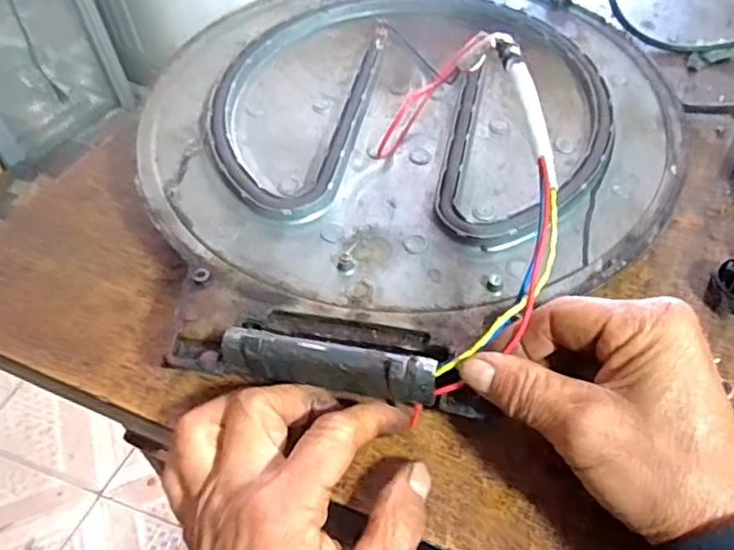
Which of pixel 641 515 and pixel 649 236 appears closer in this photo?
pixel 641 515

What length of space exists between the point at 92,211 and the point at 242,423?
8.80 inches

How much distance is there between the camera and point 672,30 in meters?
0.54

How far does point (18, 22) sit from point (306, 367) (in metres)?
1.87

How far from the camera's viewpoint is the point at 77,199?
442 mm

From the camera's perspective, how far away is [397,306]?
1.069 feet

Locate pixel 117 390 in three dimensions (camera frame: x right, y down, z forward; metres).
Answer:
(-0.123, 0.059, 0.338)

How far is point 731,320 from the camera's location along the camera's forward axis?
1.122ft

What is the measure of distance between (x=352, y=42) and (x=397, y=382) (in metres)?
0.28

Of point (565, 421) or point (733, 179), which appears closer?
point (565, 421)

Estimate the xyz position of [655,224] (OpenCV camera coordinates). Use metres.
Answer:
(0.160, -0.028, 0.346)

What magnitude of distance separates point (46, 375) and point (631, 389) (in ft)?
0.94

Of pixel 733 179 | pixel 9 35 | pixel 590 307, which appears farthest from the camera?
pixel 9 35

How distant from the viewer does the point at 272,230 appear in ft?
1.19

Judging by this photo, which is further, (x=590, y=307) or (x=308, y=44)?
(x=308, y=44)

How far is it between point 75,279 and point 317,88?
0.19 metres

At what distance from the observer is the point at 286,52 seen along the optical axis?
1.519ft

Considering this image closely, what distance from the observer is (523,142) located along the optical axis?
403mm

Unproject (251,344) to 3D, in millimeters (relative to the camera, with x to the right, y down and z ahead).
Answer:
(-50, 32, 295)

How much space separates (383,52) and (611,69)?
6.10 inches

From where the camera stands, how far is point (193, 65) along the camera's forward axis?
1.519 ft

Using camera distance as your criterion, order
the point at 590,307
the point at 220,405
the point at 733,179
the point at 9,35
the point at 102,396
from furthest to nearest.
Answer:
the point at 9,35 → the point at 733,179 → the point at 102,396 → the point at 220,405 → the point at 590,307

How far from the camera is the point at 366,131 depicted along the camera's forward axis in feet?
1.34
